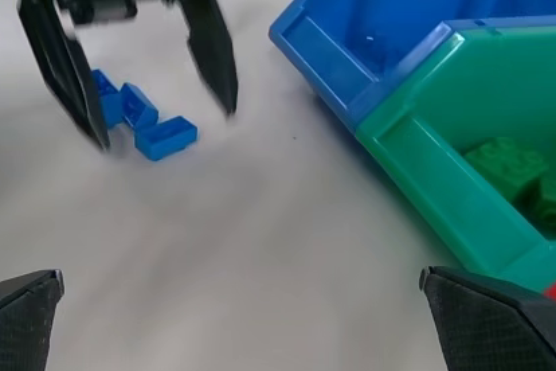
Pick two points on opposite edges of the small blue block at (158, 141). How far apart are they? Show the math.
Real span: about 3.3 cm
Endpoints: (138, 148), (196, 129)
Span in pixels = sqrt((196 - 138)^2 + (148 - 129)^2) = 61 px
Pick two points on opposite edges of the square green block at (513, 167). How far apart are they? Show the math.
Real span: about 3.1 cm
Endpoints: (488, 143), (532, 185)
Span in pixels = sqrt((532 - 488)^2 + (185 - 143)^2) = 61 px
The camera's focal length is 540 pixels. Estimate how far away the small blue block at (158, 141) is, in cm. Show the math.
Distance = focal length * real span / span in pixels = 540 * 3.3 / 61 = 29.2 cm
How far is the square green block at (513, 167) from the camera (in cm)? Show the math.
Distance = focal length * real span / span in pixels = 540 * 3.1 / 61 = 27.4 cm
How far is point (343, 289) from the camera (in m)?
0.23
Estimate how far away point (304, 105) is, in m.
0.34
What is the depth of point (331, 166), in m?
0.29
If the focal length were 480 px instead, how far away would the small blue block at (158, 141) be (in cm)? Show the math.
Distance = focal length * real span / span in pixels = 480 * 3.3 / 61 = 26.0 cm
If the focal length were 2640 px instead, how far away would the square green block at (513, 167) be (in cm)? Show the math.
Distance = focal length * real span / span in pixels = 2640 * 3.1 / 61 = 134.2 cm
